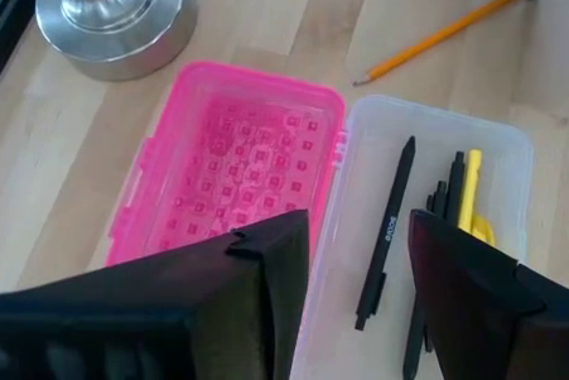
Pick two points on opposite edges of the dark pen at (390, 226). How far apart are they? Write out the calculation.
Physical size ≈ 14.7 cm
Opposite edges: (360, 330), (415, 141)
Size in pixels = √((415 − 360)² + (330 − 141)²) = 197 px
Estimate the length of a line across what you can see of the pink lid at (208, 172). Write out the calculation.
Physical size ≈ 14.8 cm
Opposite edges: (136, 158), (327, 197)
Size in pixels = √((327 − 136)² + (197 − 158)²) = 195 px
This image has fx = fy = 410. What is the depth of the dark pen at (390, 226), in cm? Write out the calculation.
Depth = focal length × physical size ÷ size in pixels = 410 × 14.7 ÷ 197 = 30.6 cm
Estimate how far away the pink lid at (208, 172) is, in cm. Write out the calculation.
Depth = focal length × physical size ÷ size in pixels = 410 × 14.8 ÷ 195 = 31.1 cm
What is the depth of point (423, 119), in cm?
33.4
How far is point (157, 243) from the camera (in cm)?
30.8
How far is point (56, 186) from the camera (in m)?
0.327
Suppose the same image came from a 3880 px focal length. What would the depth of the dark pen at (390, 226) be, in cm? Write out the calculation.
Depth = focal length × physical size ÷ size in pixels = 3880 × 14.7 ÷ 197 = 289.5 cm
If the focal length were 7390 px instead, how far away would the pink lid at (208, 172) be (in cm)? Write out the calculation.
Depth = focal length × physical size ÷ size in pixels = 7390 × 14.8 ÷ 195 = 560.9 cm
